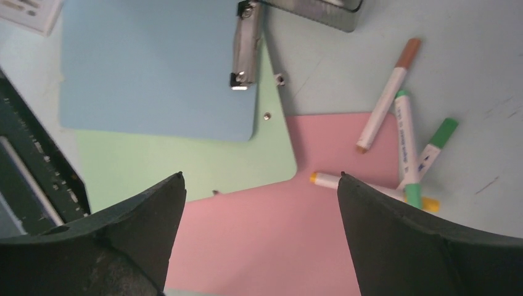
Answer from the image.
> Suppose two copies of the marker at (393, 86) slid sideways at the same speed in opposite directions. Which way, right or left, is the one that exits the photo last going?
left
> Should someone push the brown cap at (412, 45) leftward, as the camera sees it, to bring it within the gripper's reach?
yes
> If this photo were rotated 180 degrees, would the brown cap at (412, 45) end up right of centre?
no
